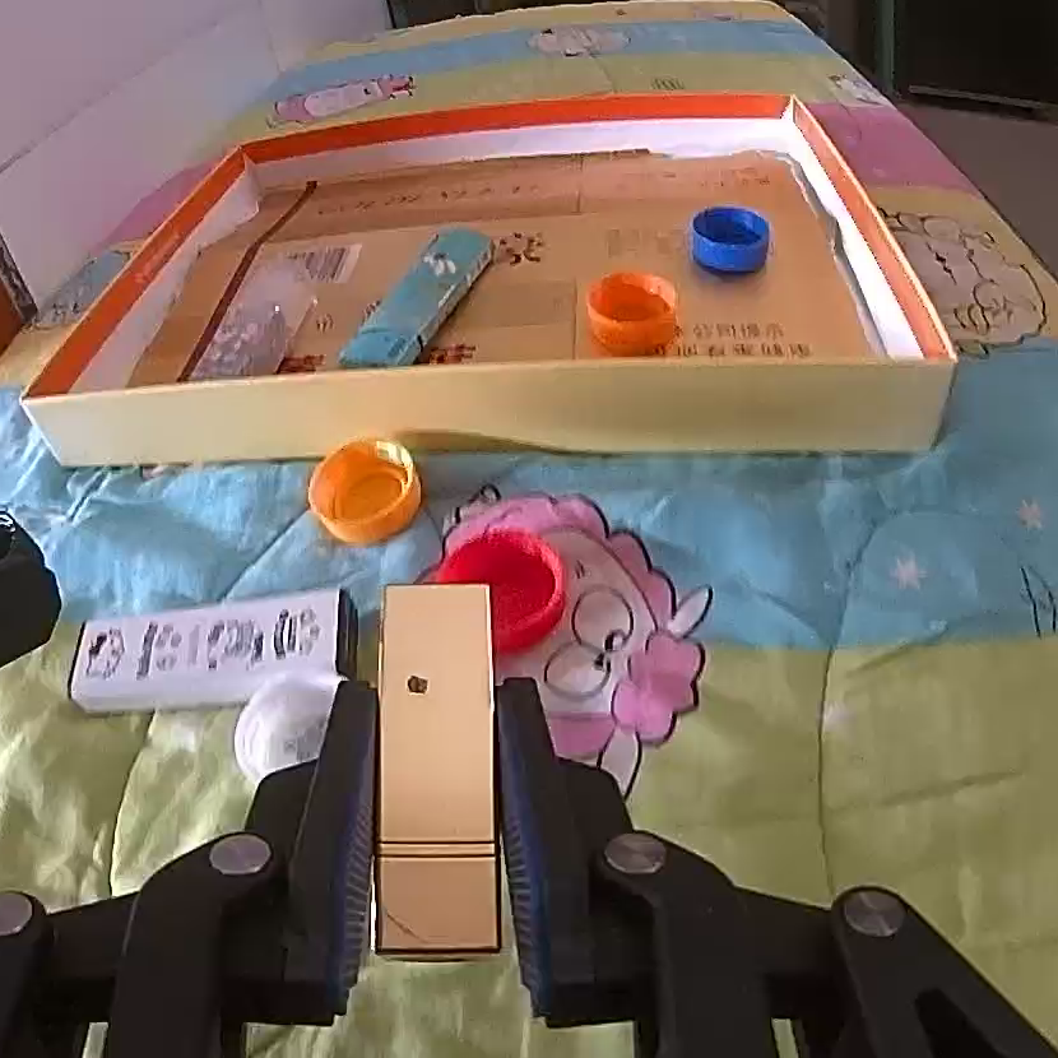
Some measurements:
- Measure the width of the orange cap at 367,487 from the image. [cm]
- 3.2 centimetres
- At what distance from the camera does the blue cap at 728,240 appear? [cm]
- 27.7 centimetres
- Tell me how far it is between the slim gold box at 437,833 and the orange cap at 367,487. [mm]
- 134 millimetres
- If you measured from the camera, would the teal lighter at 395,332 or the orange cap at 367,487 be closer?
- the orange cap
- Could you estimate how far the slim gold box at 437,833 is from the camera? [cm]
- 10.1 centimetres
